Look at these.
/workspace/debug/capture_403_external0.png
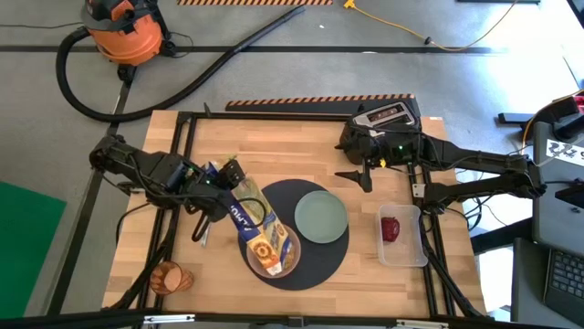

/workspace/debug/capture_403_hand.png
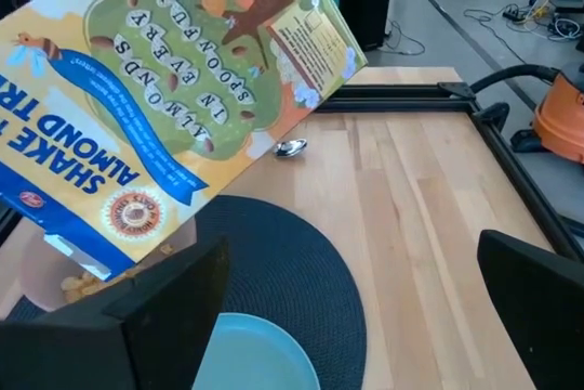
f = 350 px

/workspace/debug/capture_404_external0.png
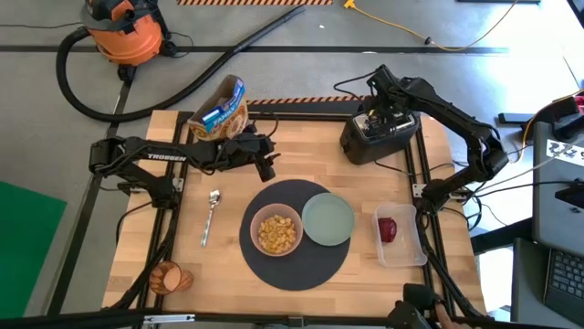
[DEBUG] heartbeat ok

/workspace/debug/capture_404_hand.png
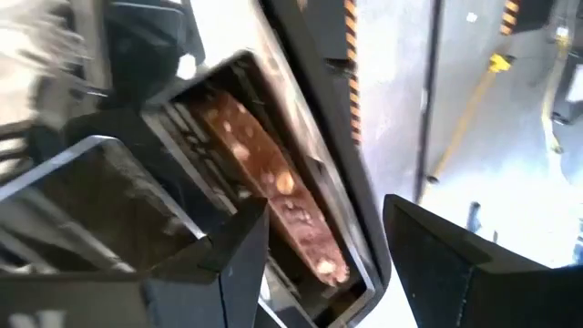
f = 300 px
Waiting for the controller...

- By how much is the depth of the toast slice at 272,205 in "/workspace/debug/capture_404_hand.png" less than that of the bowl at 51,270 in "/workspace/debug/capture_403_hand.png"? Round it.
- 0.31 meters
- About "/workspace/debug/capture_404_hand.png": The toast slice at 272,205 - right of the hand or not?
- nope
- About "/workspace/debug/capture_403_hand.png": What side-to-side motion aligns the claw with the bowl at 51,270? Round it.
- 0.32 meters to the left
